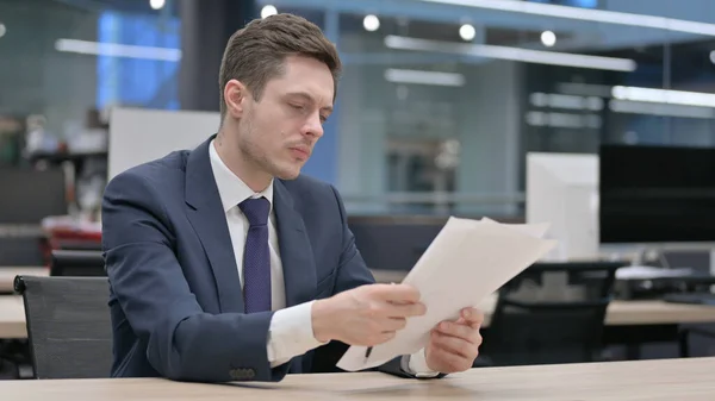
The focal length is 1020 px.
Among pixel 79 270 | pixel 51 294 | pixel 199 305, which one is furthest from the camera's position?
pixel 79 270

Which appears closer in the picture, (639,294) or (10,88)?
(639,294)

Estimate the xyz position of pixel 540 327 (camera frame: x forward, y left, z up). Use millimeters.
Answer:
(3375, -606, -423)

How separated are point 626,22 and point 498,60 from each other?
117 centimetres

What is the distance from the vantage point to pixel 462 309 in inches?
63.4

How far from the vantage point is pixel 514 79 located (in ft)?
30.8

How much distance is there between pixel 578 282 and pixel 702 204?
3.63 feet

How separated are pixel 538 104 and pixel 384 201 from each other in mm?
1796

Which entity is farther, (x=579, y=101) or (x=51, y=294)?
(x=579, y=101)

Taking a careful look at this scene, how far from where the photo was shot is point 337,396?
4.89 feet

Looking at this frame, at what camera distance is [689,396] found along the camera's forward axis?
1.57 m

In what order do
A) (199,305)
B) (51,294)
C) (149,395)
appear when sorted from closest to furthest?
1. (149,395)
2. (199,305)
3. (51,294)

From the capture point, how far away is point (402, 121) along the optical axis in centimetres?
916

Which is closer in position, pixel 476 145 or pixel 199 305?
pixel 199 305

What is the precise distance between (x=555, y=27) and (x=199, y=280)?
8.02m

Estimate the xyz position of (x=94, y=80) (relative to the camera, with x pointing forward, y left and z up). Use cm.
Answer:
(930, 240, 110)

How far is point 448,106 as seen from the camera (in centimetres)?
933

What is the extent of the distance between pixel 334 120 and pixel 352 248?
6.57 metres

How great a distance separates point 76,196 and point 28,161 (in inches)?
35.7

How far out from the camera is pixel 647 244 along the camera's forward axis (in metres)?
4.12

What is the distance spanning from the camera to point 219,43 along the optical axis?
671cm

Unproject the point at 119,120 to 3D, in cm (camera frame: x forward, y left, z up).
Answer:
(409, 95, 32)

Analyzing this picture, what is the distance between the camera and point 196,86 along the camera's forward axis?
6.71m
